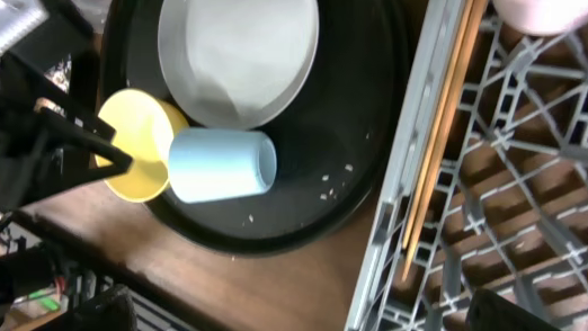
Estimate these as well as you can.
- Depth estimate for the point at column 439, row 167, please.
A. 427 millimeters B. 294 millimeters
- B
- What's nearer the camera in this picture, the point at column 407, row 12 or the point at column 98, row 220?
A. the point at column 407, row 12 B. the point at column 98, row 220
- A
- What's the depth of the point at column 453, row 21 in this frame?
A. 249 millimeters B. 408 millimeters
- A
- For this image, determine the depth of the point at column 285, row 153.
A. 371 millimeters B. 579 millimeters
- A
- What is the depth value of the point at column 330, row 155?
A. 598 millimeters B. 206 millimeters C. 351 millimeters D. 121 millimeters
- C
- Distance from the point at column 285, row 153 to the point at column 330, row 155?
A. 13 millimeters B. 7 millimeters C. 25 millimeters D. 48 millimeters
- D
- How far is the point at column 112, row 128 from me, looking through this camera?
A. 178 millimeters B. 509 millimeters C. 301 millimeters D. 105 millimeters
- C
